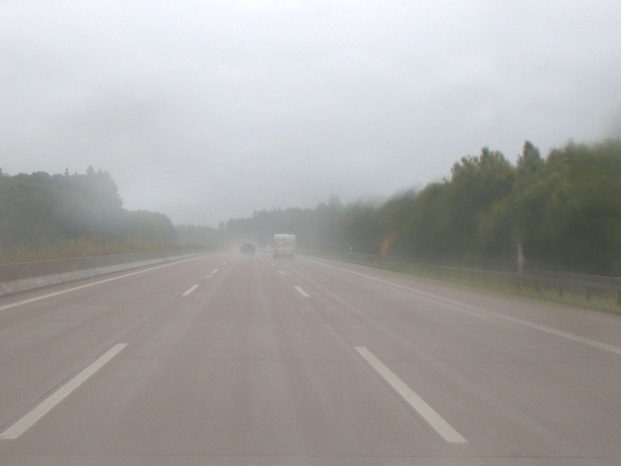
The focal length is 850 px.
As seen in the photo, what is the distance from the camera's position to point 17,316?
653 inches

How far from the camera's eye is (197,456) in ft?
19.9

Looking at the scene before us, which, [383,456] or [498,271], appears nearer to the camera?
[383,456]

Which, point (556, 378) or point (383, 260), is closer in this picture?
point (556, 378)

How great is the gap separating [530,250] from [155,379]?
21670mm

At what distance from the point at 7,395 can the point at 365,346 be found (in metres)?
5.81

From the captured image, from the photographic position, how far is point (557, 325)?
52.3 feet

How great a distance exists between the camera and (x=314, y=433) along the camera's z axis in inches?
267

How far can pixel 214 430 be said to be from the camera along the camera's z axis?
274 inches

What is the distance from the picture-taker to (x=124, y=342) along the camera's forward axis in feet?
42.2

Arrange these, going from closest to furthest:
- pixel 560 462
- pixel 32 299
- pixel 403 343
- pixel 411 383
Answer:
pixel 560 462, pixel 411 383, pixel 403 343, pixel 32 299

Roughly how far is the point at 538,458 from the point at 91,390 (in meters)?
4.63

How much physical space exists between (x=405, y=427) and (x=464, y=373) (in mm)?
3207

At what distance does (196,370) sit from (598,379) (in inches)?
183

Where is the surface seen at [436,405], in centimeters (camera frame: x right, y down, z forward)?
(119, 156, 815)

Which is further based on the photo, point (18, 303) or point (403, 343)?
point (18, 303)

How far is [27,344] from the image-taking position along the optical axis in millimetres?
12323

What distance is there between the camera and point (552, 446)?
641 cm

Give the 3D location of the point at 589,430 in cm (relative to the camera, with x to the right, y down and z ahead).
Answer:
(230, 155, 716)

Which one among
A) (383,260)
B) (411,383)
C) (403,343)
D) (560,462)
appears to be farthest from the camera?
(383,260)

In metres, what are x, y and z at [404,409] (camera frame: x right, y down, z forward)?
(0.85, 1.53, 7.81)

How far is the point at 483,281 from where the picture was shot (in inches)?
1234

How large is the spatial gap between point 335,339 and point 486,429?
660cm
